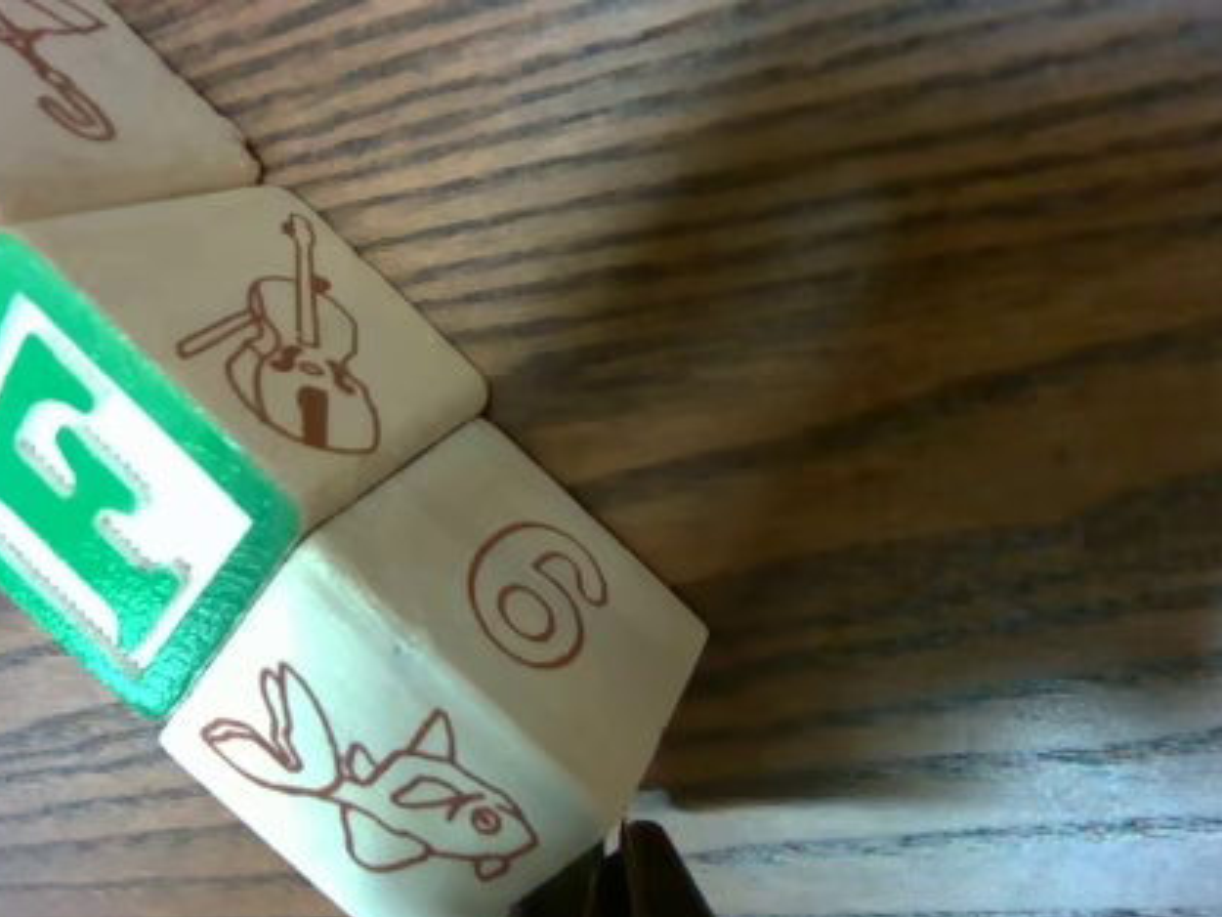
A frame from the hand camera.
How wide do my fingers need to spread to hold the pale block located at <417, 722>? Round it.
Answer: Around 3 cm
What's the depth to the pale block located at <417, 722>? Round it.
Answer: Around 7 cm
